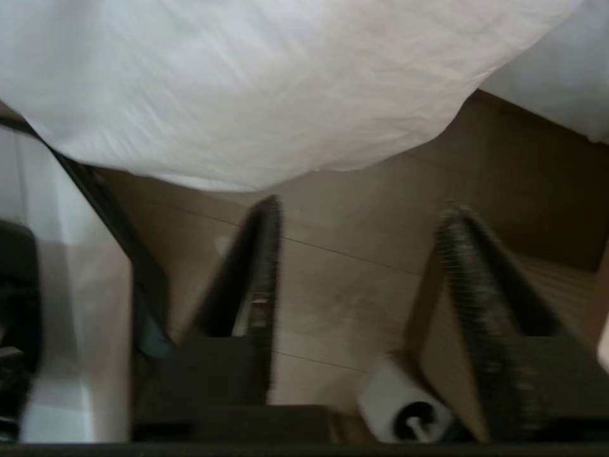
From where the picture was taken, the point at <347, 297> is about 75.3 cm away.
From where the picture was taken, the point at <439, 283> is about 75.5 cm away.
From where the picture was taken, the point at <602, 84> is about 31.0 cm away.
From where the picture was taken, the point at <80, 414> is about 49.8 cm away.
From where the picture was taken, the point at <590, 26> is about 25.8 cm away.
From where the picture was taken, the point at <131, 187> is about 68.7 cm away.
The camera is separated from the point at <444, 199> by 73.4 cm.
Taking depth into account, the point at <131, 187> and the point at <347, 297> are 41.5 cm apart.
